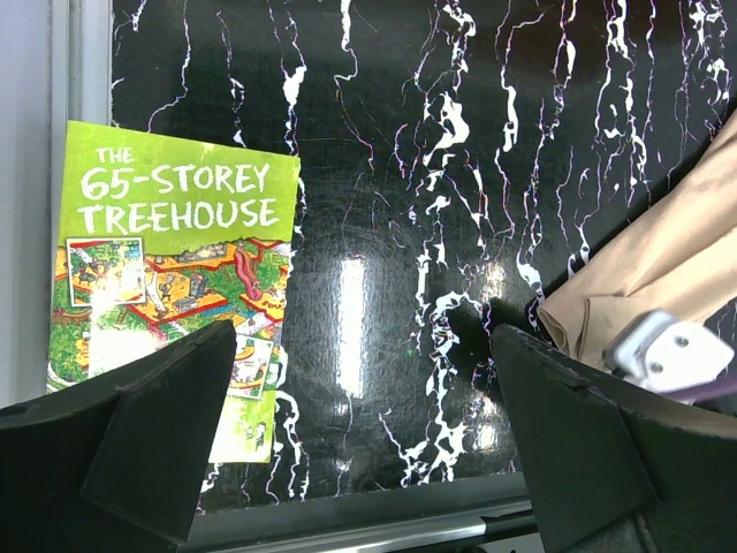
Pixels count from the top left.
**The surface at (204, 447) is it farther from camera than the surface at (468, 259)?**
nope

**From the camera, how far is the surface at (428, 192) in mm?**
346

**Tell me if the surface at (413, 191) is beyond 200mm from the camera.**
yep

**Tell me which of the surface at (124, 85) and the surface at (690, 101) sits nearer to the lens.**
surface at (124, 85)

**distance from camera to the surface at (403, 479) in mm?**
358

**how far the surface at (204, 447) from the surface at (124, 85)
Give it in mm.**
248

